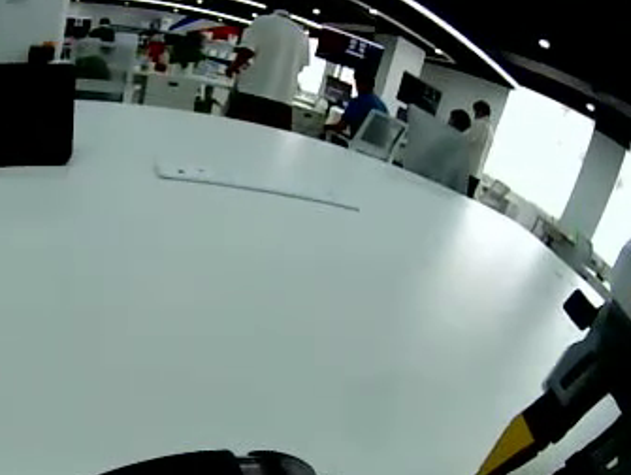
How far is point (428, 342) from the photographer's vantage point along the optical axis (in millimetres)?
319

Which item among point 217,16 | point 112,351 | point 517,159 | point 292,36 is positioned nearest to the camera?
point 112,351

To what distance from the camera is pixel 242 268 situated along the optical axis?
30.6cm

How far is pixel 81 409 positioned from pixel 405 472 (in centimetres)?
16.6

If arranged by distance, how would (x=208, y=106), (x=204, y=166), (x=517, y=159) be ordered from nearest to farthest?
(x=204, y=166)
(x=208, y=106)
(x=517, y=159)

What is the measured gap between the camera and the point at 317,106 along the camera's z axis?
3.701 m

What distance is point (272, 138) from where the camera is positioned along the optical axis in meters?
0.931

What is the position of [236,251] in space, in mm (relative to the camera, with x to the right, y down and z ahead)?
(-65, 12, 328)

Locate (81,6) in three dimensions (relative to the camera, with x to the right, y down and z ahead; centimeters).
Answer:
(-334.2, -410.2, 504.9)

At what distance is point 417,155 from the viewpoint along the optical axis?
1731 mm

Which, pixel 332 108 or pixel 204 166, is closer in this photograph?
pixel 204 166

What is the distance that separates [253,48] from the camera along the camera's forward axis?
275.4cm

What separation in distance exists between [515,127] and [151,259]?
6265 millimetres

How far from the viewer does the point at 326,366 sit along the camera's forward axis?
0.237m

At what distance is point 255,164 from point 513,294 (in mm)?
449

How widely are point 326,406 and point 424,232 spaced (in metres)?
0.481

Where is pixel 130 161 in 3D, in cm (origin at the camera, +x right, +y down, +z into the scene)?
(-22.4, -10.5, 46.4)

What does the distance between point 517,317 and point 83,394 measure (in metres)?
0.508

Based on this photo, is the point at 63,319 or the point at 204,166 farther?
the point at 204,166

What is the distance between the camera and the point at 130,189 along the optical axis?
38.0cm

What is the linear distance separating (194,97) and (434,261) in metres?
3.055

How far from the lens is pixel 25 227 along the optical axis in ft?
0.823

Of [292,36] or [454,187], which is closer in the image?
[454,187]
